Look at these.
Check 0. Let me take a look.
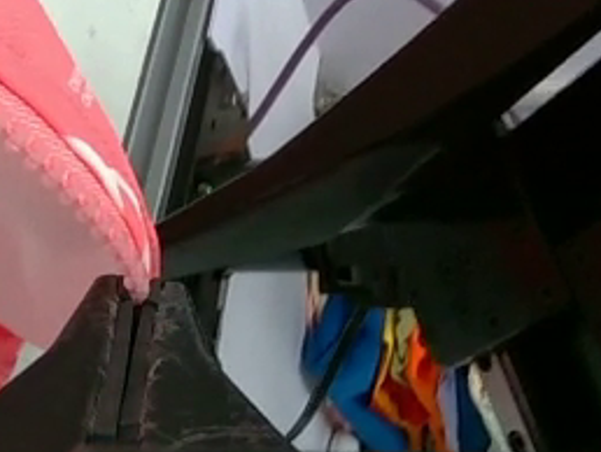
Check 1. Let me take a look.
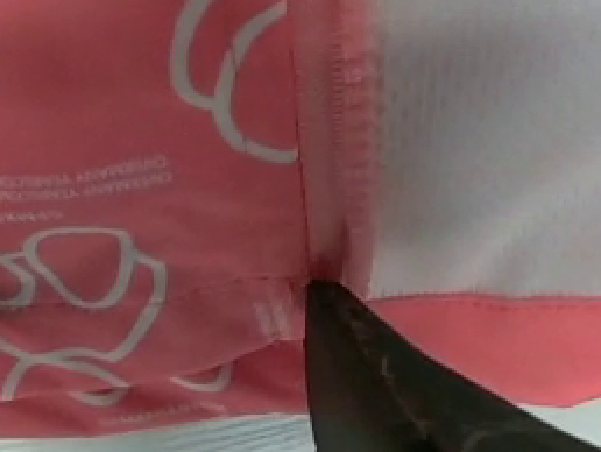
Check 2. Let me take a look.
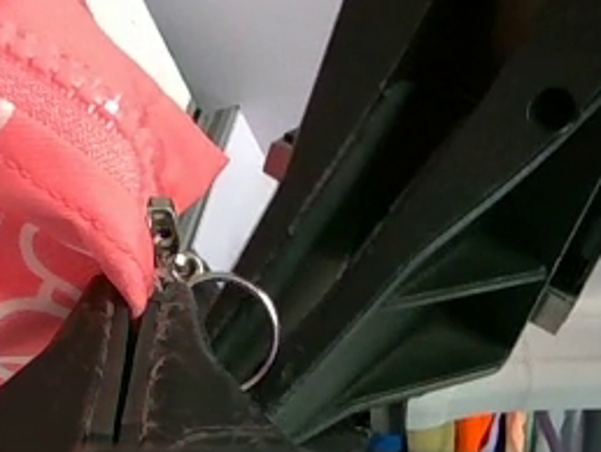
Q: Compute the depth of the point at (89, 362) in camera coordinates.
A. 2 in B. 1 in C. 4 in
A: C.
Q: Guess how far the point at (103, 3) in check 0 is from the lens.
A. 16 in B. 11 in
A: A.
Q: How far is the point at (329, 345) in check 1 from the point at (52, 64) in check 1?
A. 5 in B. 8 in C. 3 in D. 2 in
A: D.
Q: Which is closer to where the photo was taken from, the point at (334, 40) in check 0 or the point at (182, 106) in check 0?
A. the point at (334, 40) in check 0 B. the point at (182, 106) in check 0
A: B.
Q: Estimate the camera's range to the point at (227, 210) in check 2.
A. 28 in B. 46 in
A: A.
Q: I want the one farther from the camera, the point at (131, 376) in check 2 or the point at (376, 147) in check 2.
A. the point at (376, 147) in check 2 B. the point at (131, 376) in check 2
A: A.
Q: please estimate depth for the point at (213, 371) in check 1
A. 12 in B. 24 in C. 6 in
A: C.
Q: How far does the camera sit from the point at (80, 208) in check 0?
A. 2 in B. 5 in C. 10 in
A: B.
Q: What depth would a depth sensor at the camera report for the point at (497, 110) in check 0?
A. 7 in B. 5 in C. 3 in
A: A.
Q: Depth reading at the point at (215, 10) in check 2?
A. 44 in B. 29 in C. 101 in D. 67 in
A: B.
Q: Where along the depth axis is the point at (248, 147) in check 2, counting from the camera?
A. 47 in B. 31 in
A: B.
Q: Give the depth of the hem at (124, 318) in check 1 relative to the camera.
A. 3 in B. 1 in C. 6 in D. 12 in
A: C.
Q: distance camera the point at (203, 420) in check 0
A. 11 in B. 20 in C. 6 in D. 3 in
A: D.
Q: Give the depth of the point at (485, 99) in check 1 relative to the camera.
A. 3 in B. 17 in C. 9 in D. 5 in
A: D.
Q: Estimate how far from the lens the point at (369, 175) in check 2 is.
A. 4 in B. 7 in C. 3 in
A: B.
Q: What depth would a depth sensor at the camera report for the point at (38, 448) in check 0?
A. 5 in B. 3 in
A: B.
